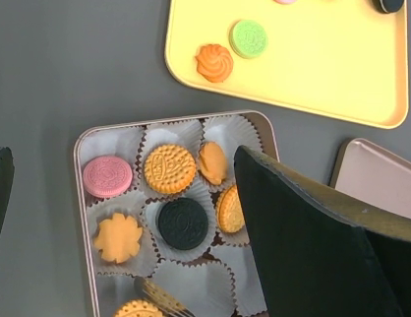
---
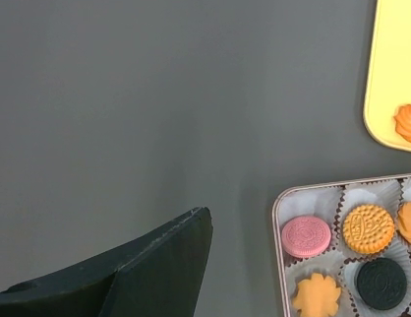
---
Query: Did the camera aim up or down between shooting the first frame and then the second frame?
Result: up
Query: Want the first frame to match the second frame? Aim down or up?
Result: up
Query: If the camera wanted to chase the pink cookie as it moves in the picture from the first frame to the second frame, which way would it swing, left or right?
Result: right
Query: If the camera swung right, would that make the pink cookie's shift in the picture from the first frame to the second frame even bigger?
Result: no
